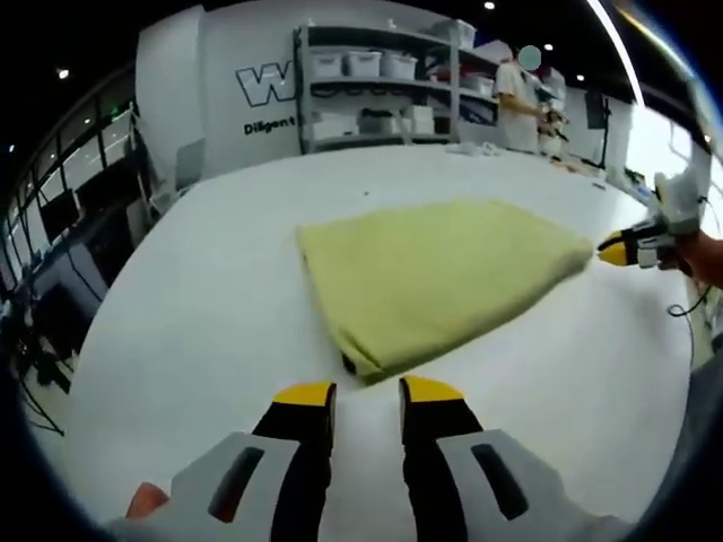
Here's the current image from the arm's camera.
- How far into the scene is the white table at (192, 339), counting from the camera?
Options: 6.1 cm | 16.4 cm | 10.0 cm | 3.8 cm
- 16.4 cm
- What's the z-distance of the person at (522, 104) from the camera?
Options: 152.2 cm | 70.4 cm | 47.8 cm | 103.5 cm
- 103.5 cm
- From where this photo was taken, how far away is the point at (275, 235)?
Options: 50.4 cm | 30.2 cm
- 30.2 cm
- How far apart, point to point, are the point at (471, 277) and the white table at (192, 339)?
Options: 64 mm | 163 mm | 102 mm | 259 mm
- 259 mm
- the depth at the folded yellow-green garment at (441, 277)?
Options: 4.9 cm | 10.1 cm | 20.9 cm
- 20.9 cm
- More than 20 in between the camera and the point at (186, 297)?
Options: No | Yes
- No
